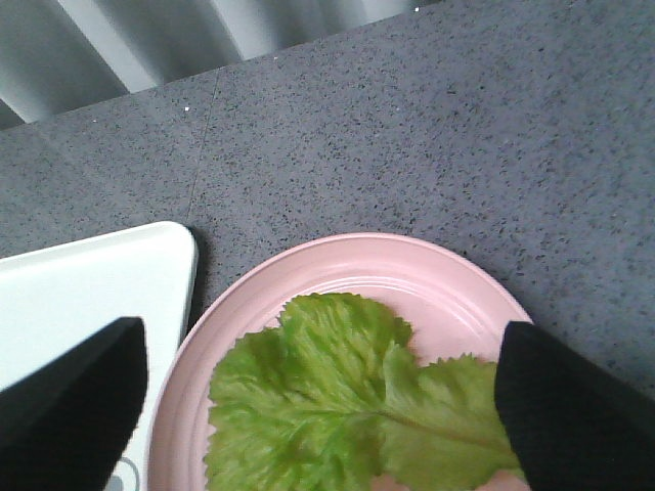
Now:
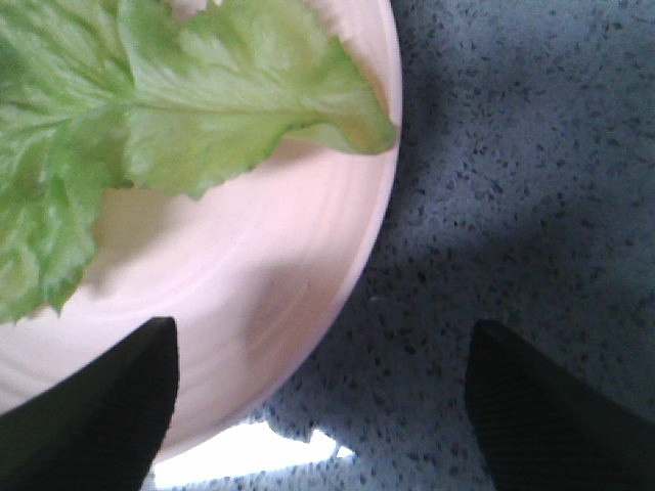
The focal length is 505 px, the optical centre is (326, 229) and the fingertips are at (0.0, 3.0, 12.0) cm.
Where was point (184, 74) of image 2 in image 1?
[419, 402]
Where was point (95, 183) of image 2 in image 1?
[365, 470]
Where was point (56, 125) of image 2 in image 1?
[325, 414]
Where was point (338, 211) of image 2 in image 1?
out of view
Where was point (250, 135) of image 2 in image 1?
[471, 464]
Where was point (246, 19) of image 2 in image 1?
[465, 378]
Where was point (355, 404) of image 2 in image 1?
out of view
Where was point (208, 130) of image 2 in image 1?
[440, 451]
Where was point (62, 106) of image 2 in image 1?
[331, 402]
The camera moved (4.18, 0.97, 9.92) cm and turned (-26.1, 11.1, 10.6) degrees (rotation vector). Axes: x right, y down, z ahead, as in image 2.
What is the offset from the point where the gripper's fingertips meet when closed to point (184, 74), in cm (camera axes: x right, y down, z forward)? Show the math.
Same point in image 1: (419, 402)
Lens distortion: small
Corrected for the turn = (419, 402) rotated by (26.1, -11.1, -10.6) degrees = (325, 155)
Parallax in x = 325 − 184 = 141 px
Pixels from centre = 325 − 326 = -1 px
Depth = (focal length × move right − pixels from centre × move ahead) ÷ parallax = (505 × 4.18 − (-1) × 9.92) ÷ 141 = (2110.9 − (-9.92)) ÷ 141 = 2120.82 ÷ 141 = 15.0 cm
Right of the camera = (x − centre x) × depth ÷ focal length = (184 − 326) × 15.0 ÷ 505 = -4.2 cm
Down from the camera = (y − centre y) × depth ÷ focal length = (74 − 229) × 15.0 ÷ 505 = -4.6 cm
From the fingertips = (right, down, depth) − fingertips = (-4.2, -4.6, 15.0) − (0.0, 3.0, 12.0) = (-4.2, -7.6, 3.0) cm
Between the fingers? no
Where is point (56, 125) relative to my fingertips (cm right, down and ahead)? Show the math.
Same point in image 1: (325, 414)
Lens distortion: small
Corrected for the turn = (325, 414) rotated by (26.1, -11.1, -10.6) degrees = (240, 184)
Parallax in x = 240 − 56 = 184 px
Pixels from centre = 240 − 326 = -86 px
Depth = (focal length × move right − pixels from centre × move ahead) ÷ parallax = (505 × 4.18 − (-86) × 9.92) ÷ 184 = (2110.9 − (-853.12)) ÷ 184 = 2964.02 ÷ 184 = 16.1 cm
Right of the camera = (x − centre x) × depth ÷ focal length = (56 − 326) × 16.1 ÷ 505 = -8.6 cm
Down from the camera = (y − centre y) × depth ÷ focal length = (125 − 229) × 16.1 ÷ 505 = -3.3 cm
From the fingertips = (right, down, depth) − fingertips = (-8.6, -3.3, 16.1) − (0.0, 3.0, 12.0) = (-8.6, -6.3, 4.1) cm
Between the fingers? no
